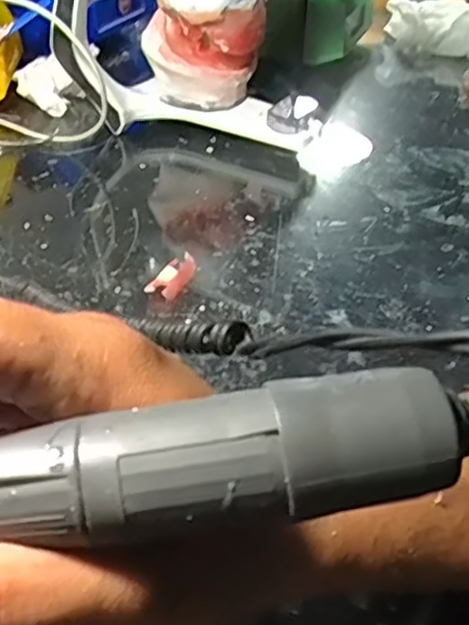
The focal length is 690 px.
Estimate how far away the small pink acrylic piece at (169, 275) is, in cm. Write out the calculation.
Edges: (188, 252), (147, 294)
Physical span ≈ 3.2 cm
Apparent span = sqrt((188 - 147)^2 + (294 - 252)^2) = 59 px
Depth = focal length * physical span / apparent span = 690 * 3.2 / 59 = 37.4 cm
